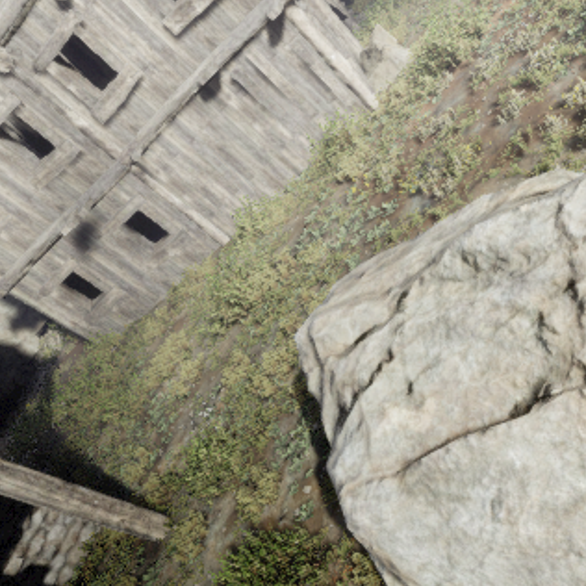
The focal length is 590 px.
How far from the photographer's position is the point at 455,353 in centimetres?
445

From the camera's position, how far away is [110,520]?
29.5 feet

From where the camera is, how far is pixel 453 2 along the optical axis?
1319 centimetres

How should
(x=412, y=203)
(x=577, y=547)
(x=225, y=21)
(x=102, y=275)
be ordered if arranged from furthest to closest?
(x=102, y=275) → (x=225, y=21) → (x=412, y=203) → (x=577, y=547)

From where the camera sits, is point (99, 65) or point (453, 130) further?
point (99, 65)

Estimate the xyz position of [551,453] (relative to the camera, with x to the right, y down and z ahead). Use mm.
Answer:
(1697, 1046, 3558)

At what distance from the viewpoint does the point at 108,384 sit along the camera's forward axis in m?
14.9

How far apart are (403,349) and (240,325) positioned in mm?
6921

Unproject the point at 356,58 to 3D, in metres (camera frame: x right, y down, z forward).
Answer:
(1.62, -5.28, 14.53)

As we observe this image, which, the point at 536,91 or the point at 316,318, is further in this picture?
the point at 536,91

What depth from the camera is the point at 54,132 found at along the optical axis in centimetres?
1357

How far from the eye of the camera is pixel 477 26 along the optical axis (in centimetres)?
1151

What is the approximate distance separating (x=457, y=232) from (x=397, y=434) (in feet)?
6.23

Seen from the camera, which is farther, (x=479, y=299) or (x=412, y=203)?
(x=412, y=203)

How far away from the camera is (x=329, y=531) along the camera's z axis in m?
6.80

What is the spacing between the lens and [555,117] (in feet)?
26.7

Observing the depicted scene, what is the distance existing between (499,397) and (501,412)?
110 millimetres

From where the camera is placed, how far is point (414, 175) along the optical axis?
10223 millimetres

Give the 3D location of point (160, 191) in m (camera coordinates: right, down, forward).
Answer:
(-2.69, -2.07, 14.15)

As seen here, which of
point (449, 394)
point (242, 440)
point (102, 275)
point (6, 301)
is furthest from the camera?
point (6, 301)

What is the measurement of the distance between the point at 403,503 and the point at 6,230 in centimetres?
1296

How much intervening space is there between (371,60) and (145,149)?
17.1ft

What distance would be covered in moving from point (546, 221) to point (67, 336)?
17180mm
